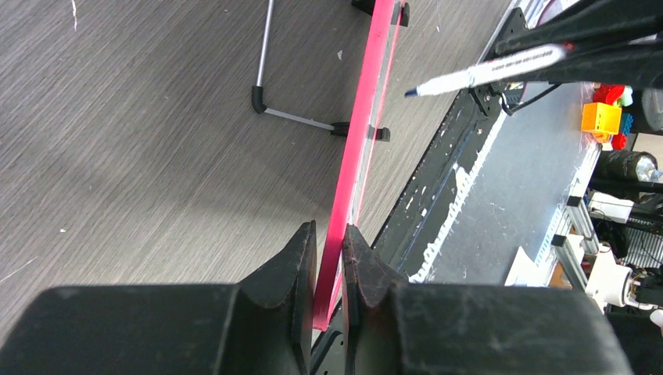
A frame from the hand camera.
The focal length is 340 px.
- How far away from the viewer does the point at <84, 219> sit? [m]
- I'd estimate 0.258 m.
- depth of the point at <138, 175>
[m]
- Roughly 0.276 m from the viewpoint.
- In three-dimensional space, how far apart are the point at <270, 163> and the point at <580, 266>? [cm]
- Roughly 92.2 cm.
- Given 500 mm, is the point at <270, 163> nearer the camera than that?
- yes
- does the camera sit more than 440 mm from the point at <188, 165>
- no
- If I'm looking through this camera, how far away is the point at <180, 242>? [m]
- It's roughly 0.302 m from the lens.
